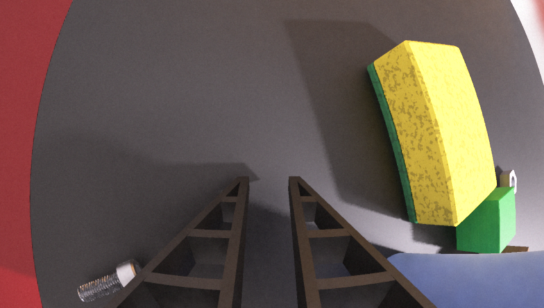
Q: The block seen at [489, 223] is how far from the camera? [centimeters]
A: The camera is 12.7 centimeters from the block seen at [489, 223].
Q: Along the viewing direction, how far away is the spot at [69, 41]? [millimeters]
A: Maybe 93 millimeters.
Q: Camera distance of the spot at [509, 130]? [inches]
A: 8.7 inches, roughly.
